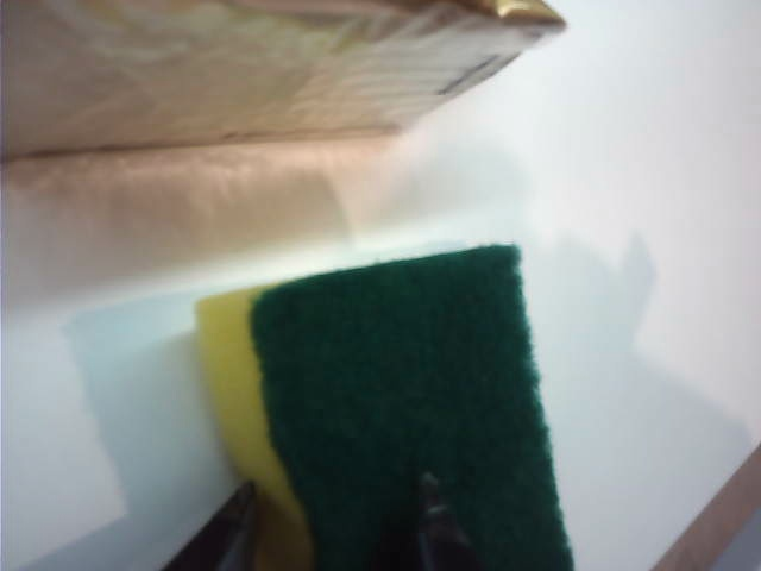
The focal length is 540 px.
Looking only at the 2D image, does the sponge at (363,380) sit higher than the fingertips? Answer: yes
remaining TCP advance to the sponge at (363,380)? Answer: 1.0 centimetres
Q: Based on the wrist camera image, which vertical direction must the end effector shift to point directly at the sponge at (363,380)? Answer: up
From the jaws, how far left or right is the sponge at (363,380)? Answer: 0.4 centimetres to the right
